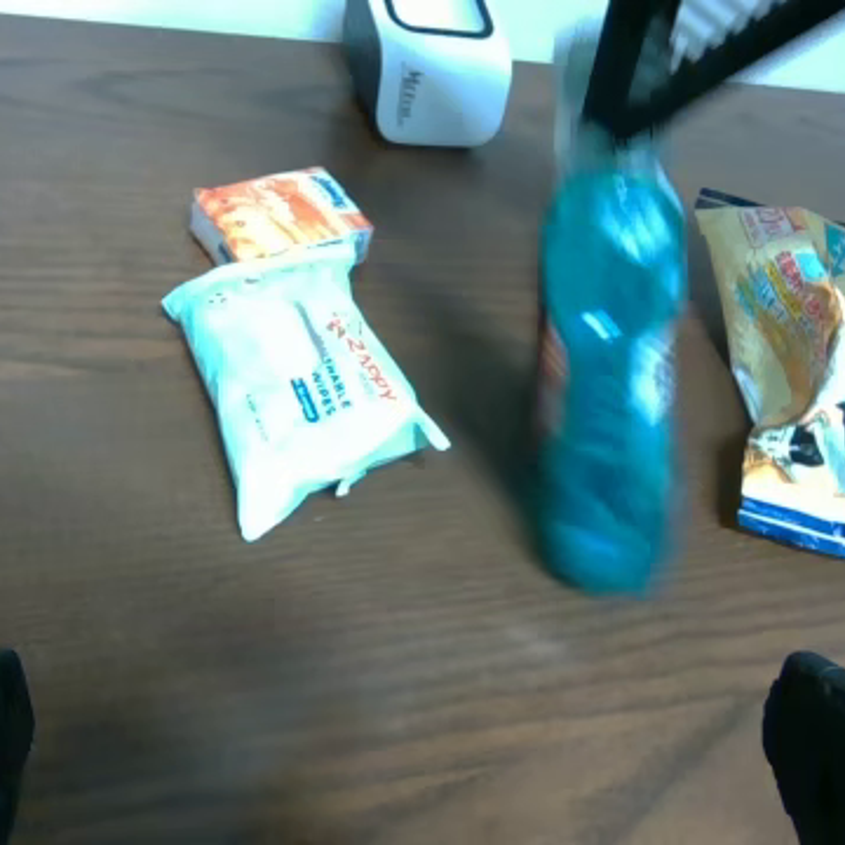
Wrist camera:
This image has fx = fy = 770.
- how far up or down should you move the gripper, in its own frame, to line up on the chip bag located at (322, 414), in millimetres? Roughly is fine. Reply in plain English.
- The up/down offset of the chip bag located at (322, 414) from the tool axis, in the gripper's frame, is 49 millimeters down.
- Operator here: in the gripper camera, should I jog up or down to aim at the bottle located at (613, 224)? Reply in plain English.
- In my own camera frame, to point at the bottle I have to go up.
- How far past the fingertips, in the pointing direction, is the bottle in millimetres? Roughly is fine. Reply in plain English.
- Measured along the approach axis, the fingertips are short of the bottle by 147 millimeters.
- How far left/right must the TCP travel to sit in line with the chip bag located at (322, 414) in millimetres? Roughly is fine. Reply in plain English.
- I need to move sideways to line up with the chip bag located at (322, 414), and the move is 25 millimeters to the left.
